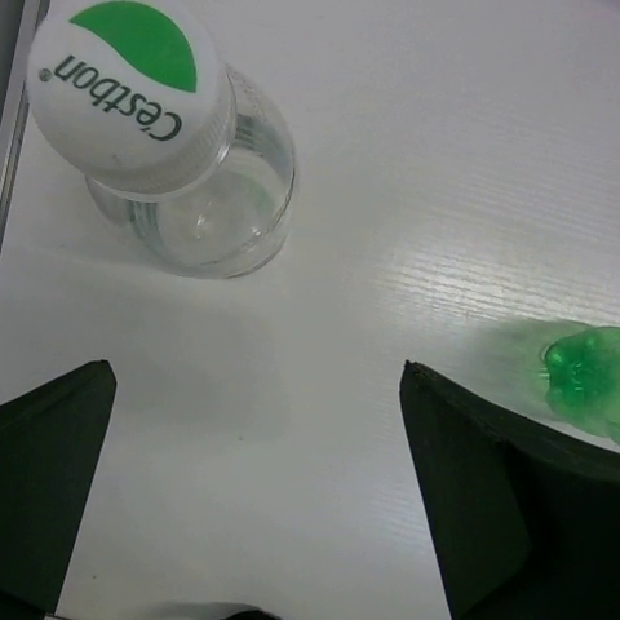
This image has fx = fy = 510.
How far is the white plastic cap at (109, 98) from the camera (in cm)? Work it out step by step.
Real span ≈ 3.2 cm
Endpoints: (30, 98), (231, 98)
Apparent span = 231 - 30 = 201 px
Depth = focal length · real span / apparent span = 510 · 3.2 / 201 = 8.1 cm
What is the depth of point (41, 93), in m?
0.08
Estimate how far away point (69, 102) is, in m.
0.08
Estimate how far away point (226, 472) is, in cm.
31.2
